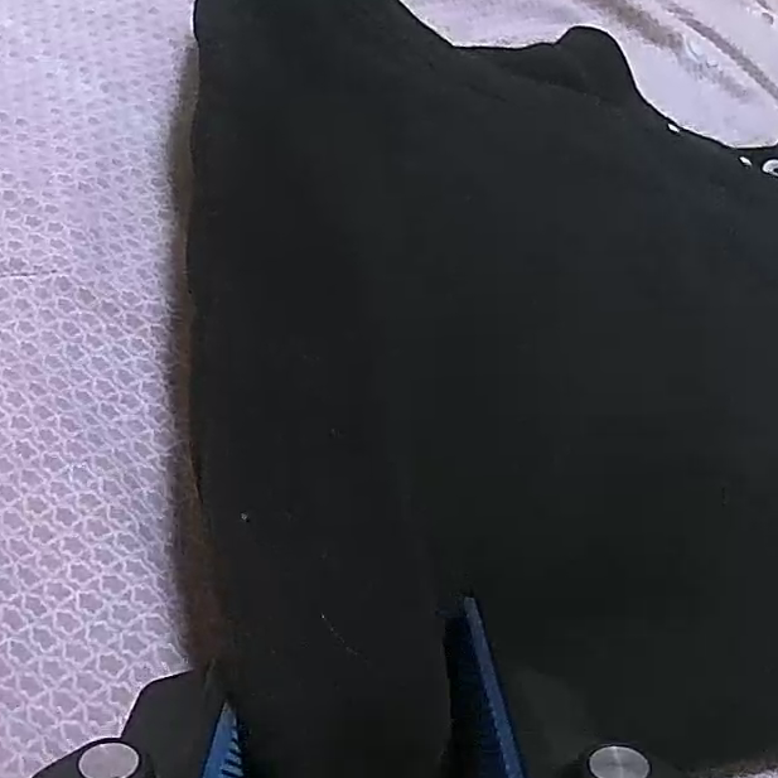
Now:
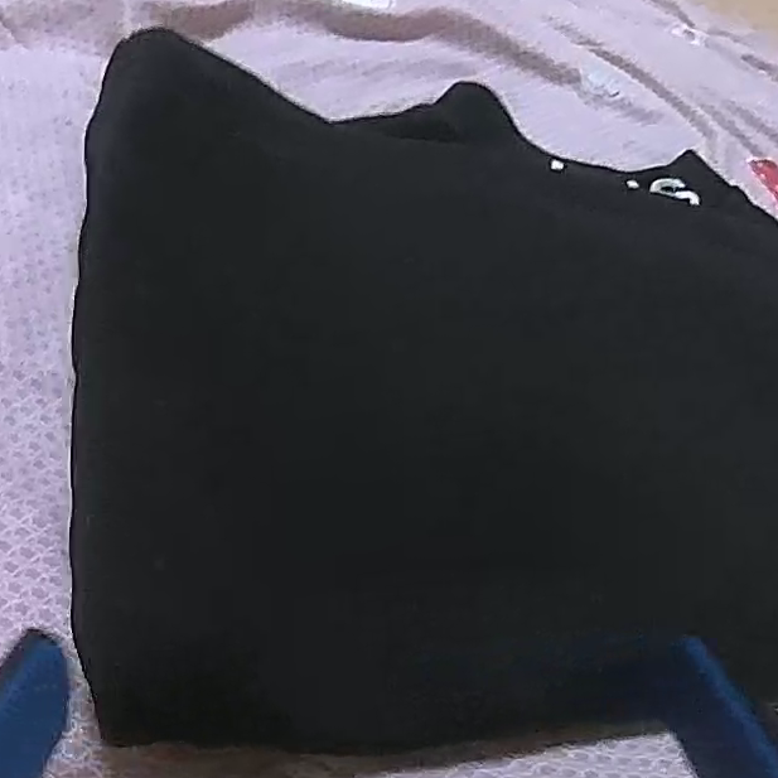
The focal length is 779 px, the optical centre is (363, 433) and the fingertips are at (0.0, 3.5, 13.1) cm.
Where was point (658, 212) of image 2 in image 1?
[771, 194]
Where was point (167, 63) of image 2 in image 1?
out of view
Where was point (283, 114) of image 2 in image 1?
[408, 27]
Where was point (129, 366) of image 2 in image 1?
[257, 293]
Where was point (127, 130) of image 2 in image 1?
[249, 14]
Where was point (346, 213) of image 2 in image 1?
[479, 147]
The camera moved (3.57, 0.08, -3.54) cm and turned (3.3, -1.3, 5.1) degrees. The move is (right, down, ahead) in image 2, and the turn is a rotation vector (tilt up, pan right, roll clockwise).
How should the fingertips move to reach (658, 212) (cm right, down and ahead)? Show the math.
Match in image 1: (771, 194)
Lens distortion: too large to triangulate
Depth by eye ≈ 31.5 cm
Right of the camera ≈ 13.0 cm
Down from the camera ≈ -9.7 cm
From the fingertips = (right, down, depth) - fingertips = (13.0, -9.7, 31.5) - (0.0, 3.5, 13.1) = (13.0, -13.2, 18.4) cm
Between the fingers? no
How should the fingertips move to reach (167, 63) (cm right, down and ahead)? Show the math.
Match in image 1: out of view, so can't triangulate
Depth by eye ≈ 22.2 cm
Right of the camera ≈ -6.2 cm
Down from the camera ≈ -11.7 cm
From the fingertips = (right, down, depth) - fingertips = (-6.2, -11.7, 22.2) - (0.0, 3.5, 13.1) = (-6.2, -15.2, 9.1) cm
Between the fingers? no
